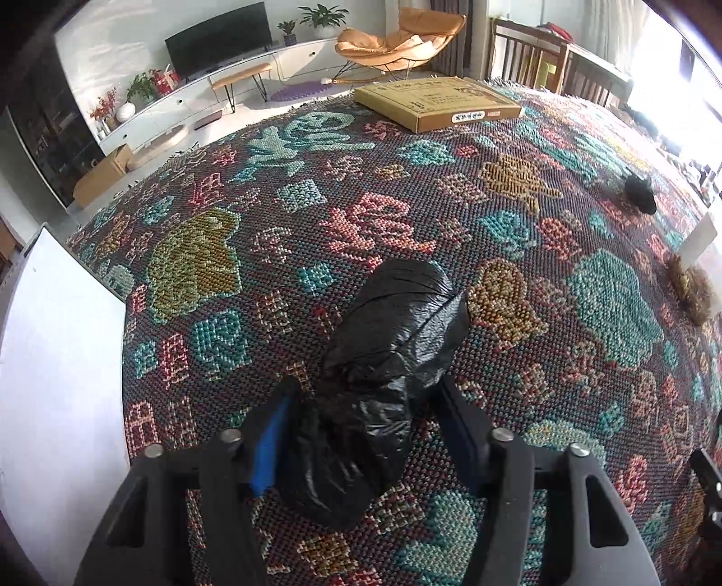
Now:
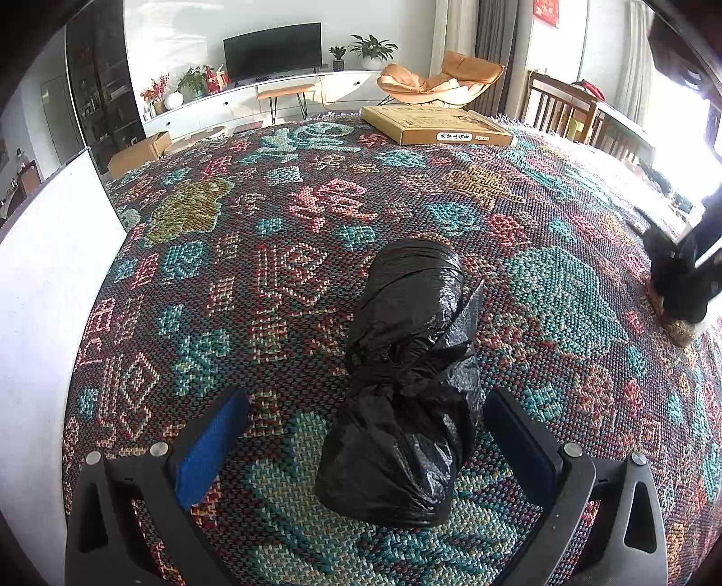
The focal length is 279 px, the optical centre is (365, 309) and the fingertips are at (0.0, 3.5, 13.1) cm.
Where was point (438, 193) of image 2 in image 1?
[484, 199]
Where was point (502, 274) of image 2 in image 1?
[569, 299]
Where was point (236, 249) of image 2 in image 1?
[288, 319]
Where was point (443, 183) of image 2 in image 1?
[483, 184]
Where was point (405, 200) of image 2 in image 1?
[456, 216]
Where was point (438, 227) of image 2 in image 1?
[501, 249]
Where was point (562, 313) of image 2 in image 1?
[617, 328]
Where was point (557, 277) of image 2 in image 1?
[609, 288]
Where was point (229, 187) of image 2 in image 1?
[235, 220]
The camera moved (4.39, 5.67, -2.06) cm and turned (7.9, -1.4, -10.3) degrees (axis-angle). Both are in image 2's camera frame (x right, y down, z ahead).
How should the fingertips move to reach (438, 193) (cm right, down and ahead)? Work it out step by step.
Same point in image 1: (484, 199)
Lens distortion: significant, but it mostly cancels in the depth
With the camera's turn undone = (484, 199) rotated by (-7.9, 1.4, 10.3) degrees = (501, 263)
Parallax in y = 263 − 193 = 70 px
Pixels from centre = 263 − 309 = -46 px
Depth = (focal length × move down − pixels from centre × move ahead) ÷ parallax = (279 × 5.67 − (-46) × (-2.06)) ÷ 70 = (1581.93 − 94.76) ÷ 70 = 1487.17 ÷ 70 = 21.2 cm
Right of the camera ≈ 6.2 cm
Down from the camera ≈ -9.7 cm
From the fingertips = (right, down, depth) − fingertips = (6.2, -9.7, 21.2) − (0.0, 3.5, 13.1) = (6.2, -13.2, 8.1) cm
Between the fingers? no
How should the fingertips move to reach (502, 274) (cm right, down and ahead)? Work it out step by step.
Same point in image 1: (569, 299)
Lens distortion: too large to triangulate
Depth ≈ 15.5 cm
Right of the camera ≈ 8.4 cm
Down from the camera ≈ -2.1 cm
From the fingertips = (right, down, depth) − fingertips = (8.4, -2.1, 15.5) − (0.0, 3.5, 13.1) = (8.4, -5.6, 2.4) cm
Between the fingers? no
